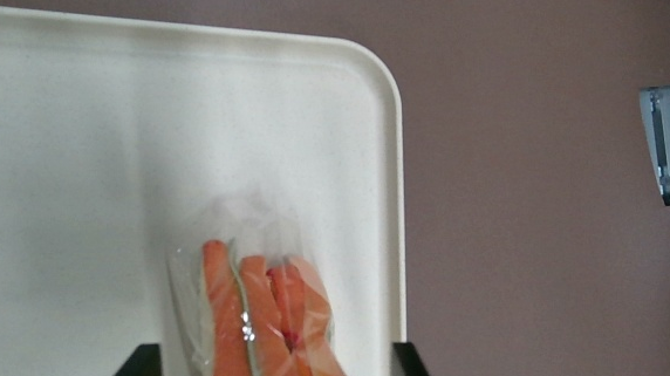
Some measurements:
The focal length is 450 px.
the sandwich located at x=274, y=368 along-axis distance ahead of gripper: 0.7 centimeters
